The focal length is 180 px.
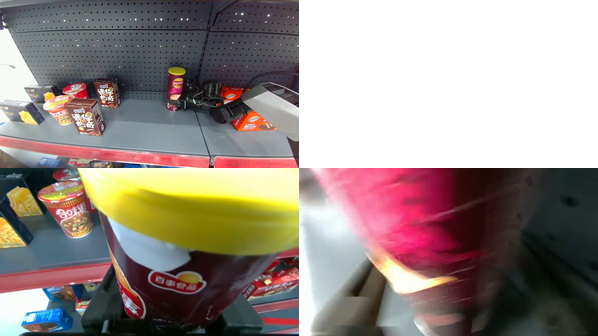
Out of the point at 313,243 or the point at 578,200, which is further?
the point at 313,243

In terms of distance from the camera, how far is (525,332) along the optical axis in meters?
0.156

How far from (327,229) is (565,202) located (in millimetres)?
317

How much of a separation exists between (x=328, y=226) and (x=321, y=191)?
0.399 ft

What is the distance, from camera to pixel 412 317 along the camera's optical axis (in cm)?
17.5

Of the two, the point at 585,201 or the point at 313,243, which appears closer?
the point at 585,201

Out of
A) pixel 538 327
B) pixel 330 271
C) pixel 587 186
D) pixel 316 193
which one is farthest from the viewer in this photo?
pixel 316 193

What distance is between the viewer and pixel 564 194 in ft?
0.315

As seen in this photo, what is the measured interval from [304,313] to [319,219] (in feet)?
0.580

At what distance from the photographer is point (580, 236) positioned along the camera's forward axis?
0.099m

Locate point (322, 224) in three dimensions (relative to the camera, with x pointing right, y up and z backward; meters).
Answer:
(-0.209, 0.047, -0.290)

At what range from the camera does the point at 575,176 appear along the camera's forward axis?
8.8cm

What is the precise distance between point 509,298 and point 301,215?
0.371 metres

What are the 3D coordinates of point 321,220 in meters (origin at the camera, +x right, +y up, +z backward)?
(-0.217, 0.054, -0.297)

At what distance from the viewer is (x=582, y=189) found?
88 mm

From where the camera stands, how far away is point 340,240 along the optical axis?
259mm

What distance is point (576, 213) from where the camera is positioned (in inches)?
3.76

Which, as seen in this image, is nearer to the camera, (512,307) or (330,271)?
(512,307)

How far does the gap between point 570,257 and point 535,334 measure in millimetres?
81

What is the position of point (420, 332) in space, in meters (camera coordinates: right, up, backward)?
(-0.026, -0.074, -0.166)

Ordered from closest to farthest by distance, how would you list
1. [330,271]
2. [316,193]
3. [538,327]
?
[538,327], [330,271], [316,193]

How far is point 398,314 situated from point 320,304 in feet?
0.307

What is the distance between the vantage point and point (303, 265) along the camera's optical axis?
9.25 inches
